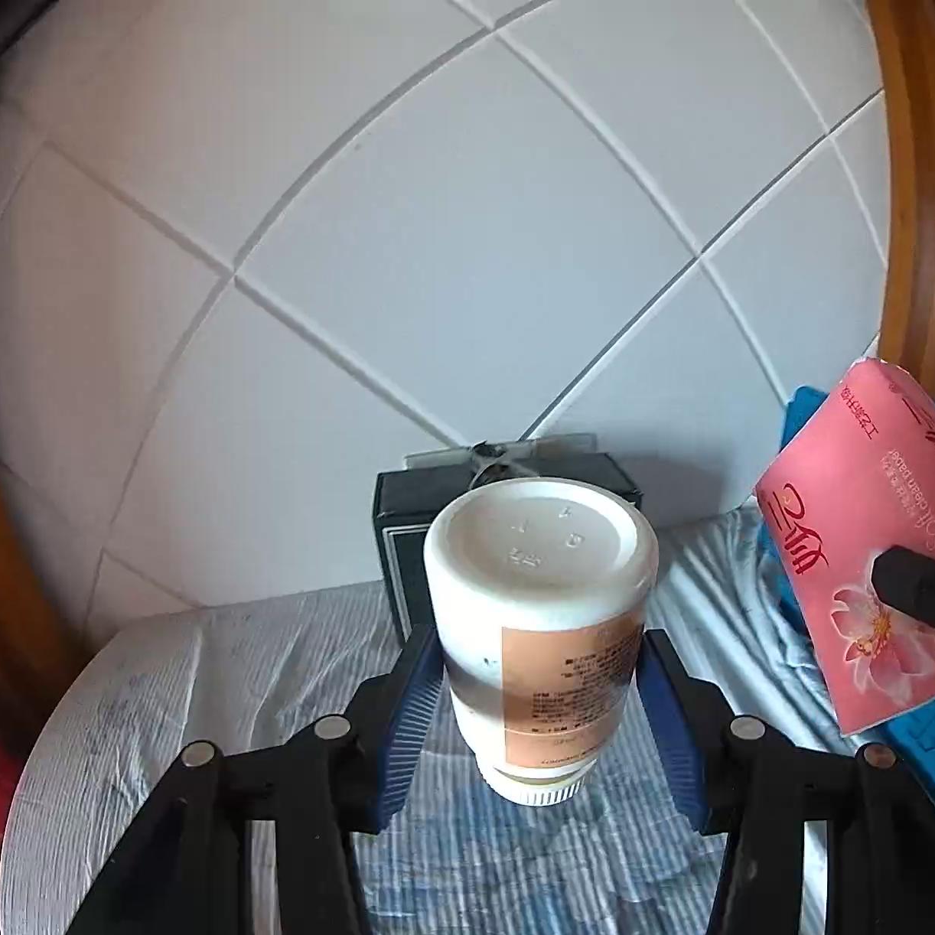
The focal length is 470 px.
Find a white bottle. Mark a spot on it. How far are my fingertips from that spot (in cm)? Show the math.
Where the fingertips would meet: pixel (532, 639), depth ≈ 13.1 cm
White bottle: pixel (538, 568), depth ≈ 9.5 cm
Forward = object depth - fingertip depth = 9.5 - 13.1 = -3.6 cm
Right of the fingertips ≈ 0.1 cm
Down from the fingertips ≈ -2.4 cm
Total distance = sqrt(forward^2 + right^2 + down^2) = sqrt((-3.6)^2 + 0.1^2 + (-2.4)^2) = 4.3 cm
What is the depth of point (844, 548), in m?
0.151
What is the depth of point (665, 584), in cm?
61.4
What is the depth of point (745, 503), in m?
0.799
